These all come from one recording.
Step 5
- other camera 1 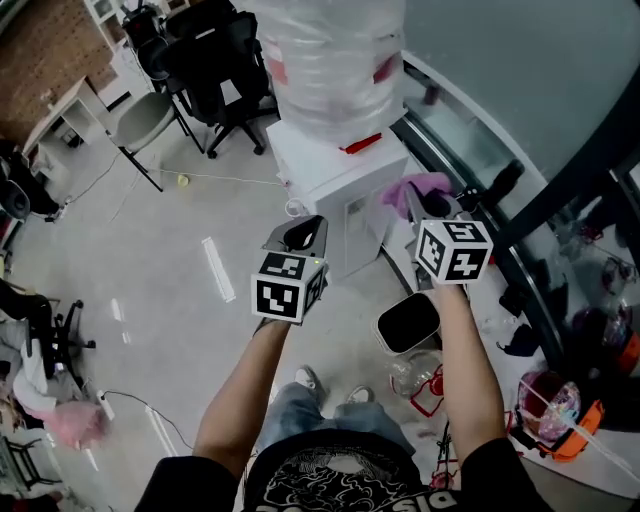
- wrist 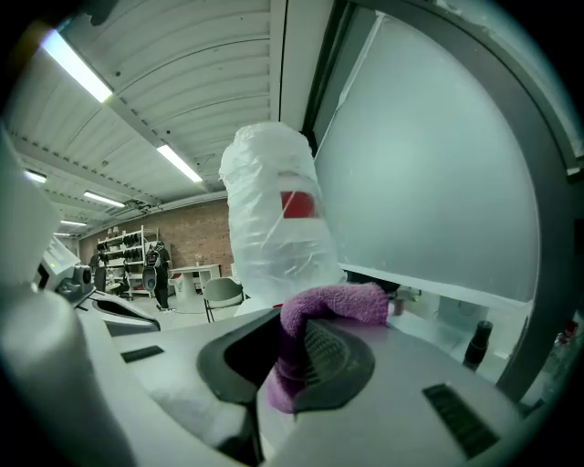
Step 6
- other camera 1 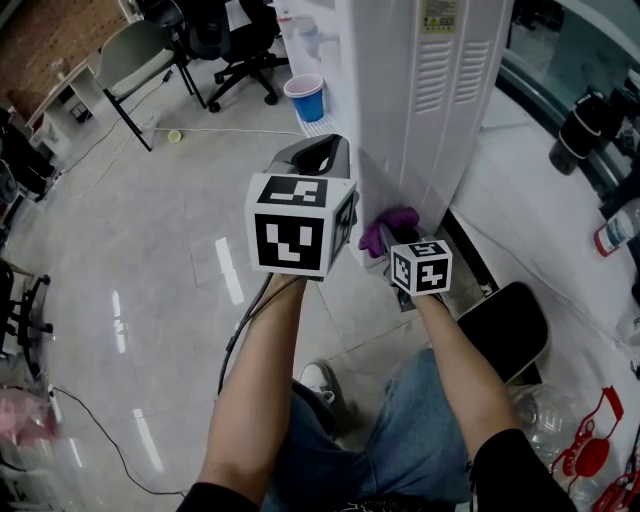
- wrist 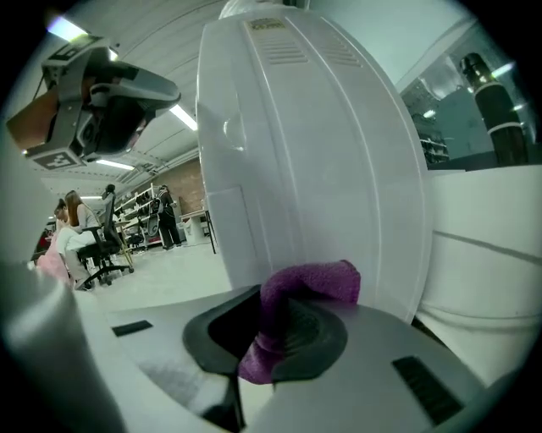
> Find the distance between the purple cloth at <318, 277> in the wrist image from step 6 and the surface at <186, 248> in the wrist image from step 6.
~269 cm
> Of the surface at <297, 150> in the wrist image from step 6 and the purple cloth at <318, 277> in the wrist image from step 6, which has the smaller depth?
The purple cloth at <318, 277> in the wrist image from step 6
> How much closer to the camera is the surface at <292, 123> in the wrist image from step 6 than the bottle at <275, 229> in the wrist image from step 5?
15 cm
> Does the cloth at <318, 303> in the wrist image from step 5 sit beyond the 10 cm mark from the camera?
No
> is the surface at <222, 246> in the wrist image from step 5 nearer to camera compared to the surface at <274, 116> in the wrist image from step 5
No
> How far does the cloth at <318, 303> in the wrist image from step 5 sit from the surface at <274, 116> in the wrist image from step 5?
~224 cm
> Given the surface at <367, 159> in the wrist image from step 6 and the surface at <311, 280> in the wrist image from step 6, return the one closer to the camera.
The surface at <311, 280> in the wrist image from step 6
